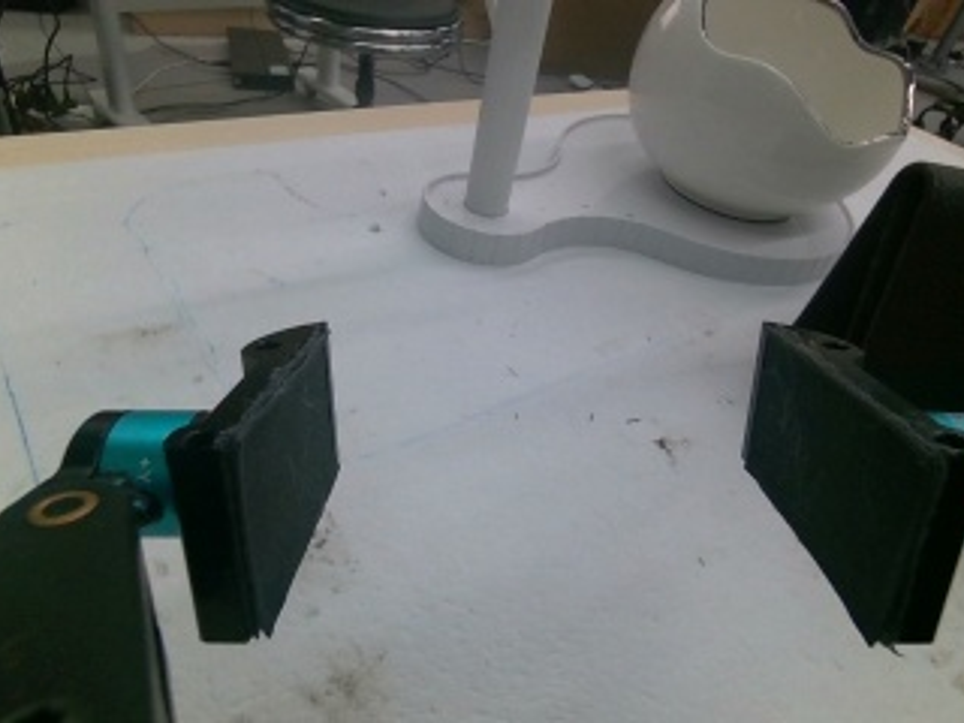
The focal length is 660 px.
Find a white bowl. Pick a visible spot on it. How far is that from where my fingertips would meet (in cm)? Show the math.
Where the fingertips would meet: at (541, 405), depth ~ 11.4 cm
White bowl: at (769, 103), depth ~ 27.1 cm
Forward = object depth - fingertip depth = 27.1 - 11.4 = 15.7 cm
Right of the fingertips ~ 10.9 cm
Down from the fingertips ~ -11.5 cm
Total distance = sqrt(forward**2 + right**2 + down**2) = sqrt(15.7**2 + 10.9**2 + (-11.5)**2) = 22.3 cm
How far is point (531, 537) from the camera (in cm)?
18.5
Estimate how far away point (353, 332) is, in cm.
23.7
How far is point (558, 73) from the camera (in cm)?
254.5
